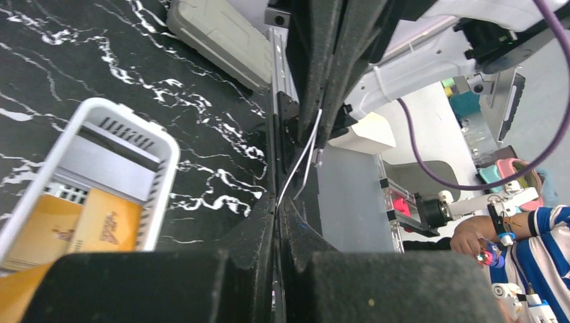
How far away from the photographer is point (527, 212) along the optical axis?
3.342 feet

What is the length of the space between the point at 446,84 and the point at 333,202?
2389 mm

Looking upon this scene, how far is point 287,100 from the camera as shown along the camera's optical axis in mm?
625

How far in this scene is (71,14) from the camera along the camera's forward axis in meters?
0.34

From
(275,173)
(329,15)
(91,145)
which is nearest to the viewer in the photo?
(329,15)

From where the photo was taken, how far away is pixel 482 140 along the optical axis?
234.4 centimetres

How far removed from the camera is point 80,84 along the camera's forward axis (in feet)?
1.03

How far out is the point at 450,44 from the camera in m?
0.42

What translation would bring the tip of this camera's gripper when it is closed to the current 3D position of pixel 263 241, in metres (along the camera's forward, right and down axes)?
(-0.064, -0.002, 0.005)

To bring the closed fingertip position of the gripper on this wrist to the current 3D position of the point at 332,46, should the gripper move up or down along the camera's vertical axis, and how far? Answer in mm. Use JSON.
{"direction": "up", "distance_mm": 73}

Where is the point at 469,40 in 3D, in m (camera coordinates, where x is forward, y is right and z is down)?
(0.410, 0.271, -0.176)

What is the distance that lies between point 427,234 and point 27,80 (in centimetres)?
120.2

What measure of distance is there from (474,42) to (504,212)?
2.803ft

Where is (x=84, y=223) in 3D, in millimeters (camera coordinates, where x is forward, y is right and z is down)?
(253, -172, 52)

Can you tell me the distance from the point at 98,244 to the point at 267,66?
0.41 m

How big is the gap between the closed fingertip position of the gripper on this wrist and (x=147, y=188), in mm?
215

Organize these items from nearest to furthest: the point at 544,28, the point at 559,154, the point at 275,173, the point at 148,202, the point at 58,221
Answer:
1. the point at 58,221
2. the point at 148,202
3. the point at 544,28
4. the point at 275,173
5. the point at 559,154

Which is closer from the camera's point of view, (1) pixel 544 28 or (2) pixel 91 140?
(2) pixel 91 140

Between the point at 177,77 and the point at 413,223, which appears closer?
the point at 177,77

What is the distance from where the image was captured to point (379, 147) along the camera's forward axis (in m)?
0.88

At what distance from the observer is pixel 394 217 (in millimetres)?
893

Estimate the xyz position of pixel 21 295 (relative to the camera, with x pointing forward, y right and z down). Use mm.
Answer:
(198, -178, 90)

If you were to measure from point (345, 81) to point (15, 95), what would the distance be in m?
0.31

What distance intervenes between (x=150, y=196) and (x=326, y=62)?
25.2 centimetres

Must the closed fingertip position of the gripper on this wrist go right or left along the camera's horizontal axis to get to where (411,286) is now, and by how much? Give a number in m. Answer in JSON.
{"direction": "right", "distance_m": 0.016}

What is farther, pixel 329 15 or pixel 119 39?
pixel 119 39

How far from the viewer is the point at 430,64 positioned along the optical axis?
17.29 inches
